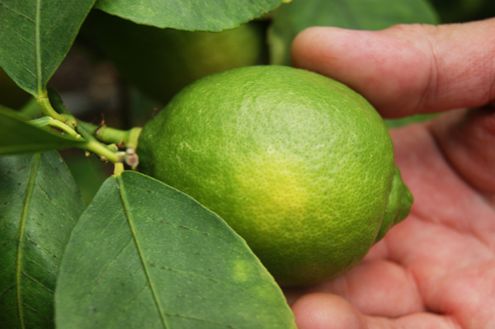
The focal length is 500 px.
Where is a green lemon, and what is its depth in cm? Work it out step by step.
Pixel: (281, 165)
Edge pixels: (165, 108), (395, 222)
Apparent size = √((395 − 165)² + (222 − 108)²) = 257 px
True size ≈ 7.0 cm
Distance = focal length × true size / apparent size = 500 × 7.0 / 257 = 13.6 cm
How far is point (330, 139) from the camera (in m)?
0.135
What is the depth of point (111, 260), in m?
0.122
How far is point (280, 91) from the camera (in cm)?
14.0
